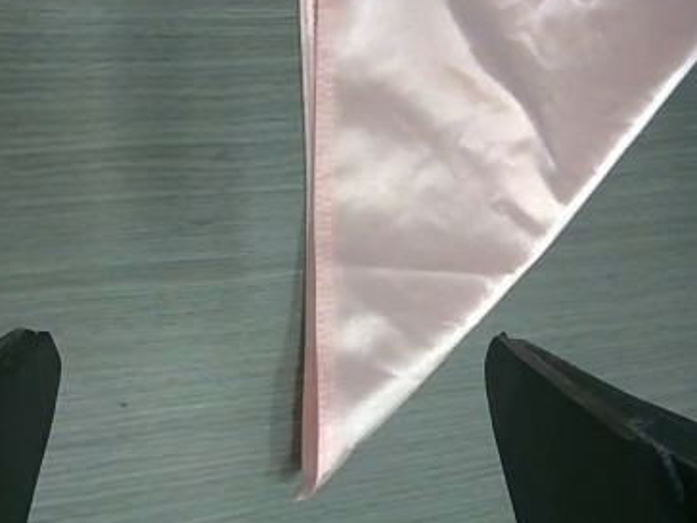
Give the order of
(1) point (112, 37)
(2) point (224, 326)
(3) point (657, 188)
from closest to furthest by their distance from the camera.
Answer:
(1) point (112, 37) → (2) point (224, 326) → (3) point (657, 188)

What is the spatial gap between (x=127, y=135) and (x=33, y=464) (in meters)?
0.175

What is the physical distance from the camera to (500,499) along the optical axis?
367 millimetres

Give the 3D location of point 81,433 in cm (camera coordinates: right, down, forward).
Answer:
(-10.7, 6.9, 29.2)

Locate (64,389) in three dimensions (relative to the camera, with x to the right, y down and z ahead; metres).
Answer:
(-0.112, 0.050, 0.287)

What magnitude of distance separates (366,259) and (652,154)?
0.152 m

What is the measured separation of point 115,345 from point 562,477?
21.7 cm

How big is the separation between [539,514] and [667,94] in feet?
0.972

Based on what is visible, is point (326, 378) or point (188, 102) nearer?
point (188, 102)

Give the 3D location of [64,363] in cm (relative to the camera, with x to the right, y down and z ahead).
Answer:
(-11.1, 4.0, 28.6)

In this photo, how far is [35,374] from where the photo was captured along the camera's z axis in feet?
0.438

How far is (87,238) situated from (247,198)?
2.57 inches

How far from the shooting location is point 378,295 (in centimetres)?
32.9

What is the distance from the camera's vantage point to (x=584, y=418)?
0.347 ft

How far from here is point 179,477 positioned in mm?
308

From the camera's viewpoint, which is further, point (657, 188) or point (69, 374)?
point (657, 188)

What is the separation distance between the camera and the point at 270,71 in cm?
29.9

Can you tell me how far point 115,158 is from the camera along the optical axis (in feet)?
0.926

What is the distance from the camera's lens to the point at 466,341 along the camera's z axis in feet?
1.142

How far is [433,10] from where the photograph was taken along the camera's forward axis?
319 mm

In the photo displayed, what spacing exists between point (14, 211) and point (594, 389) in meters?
0.229

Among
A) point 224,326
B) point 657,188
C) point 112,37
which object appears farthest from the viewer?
point 657,188
